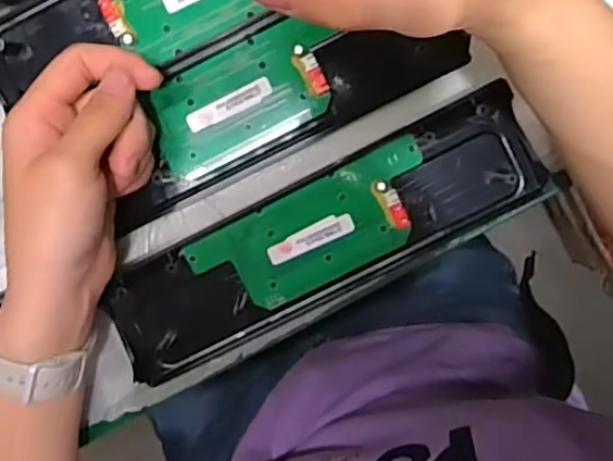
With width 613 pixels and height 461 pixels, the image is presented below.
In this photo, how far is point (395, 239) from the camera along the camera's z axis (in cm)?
35.6

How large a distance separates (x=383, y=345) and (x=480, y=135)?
20.9 centimetres

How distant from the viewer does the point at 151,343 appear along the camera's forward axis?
0.364 m

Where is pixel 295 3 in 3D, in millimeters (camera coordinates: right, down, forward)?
(-3, -59, 168)

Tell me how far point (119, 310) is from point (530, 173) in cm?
23.9

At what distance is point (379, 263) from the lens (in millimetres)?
363

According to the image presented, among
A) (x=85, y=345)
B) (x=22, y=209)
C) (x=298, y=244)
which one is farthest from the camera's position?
(x=298, y=244)

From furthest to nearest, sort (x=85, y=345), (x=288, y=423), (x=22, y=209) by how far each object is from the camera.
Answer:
1. (x=288, y=423)
2. (x=85, y=345)
3. (x=22, y=209)

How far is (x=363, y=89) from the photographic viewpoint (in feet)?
1.159

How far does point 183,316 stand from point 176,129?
10.6 centimetres

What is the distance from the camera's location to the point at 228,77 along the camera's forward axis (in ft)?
1.142

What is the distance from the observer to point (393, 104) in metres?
0.359

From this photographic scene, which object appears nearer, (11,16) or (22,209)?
(22,209)

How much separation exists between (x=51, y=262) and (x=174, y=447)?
13.75 inches

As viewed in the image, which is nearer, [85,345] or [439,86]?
[85,345]

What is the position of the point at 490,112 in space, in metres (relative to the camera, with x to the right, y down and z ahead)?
(0.099, -0.064, 0.351)

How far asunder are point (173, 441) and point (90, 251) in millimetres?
337

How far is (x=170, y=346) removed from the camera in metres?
0.367

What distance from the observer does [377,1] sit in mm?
167

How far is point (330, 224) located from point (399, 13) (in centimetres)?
19.1

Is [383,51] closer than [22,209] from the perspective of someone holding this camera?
No

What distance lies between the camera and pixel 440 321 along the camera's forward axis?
21.82 inches

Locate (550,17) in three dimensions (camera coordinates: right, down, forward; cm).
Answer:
(8.6, -7.5, 22.8)
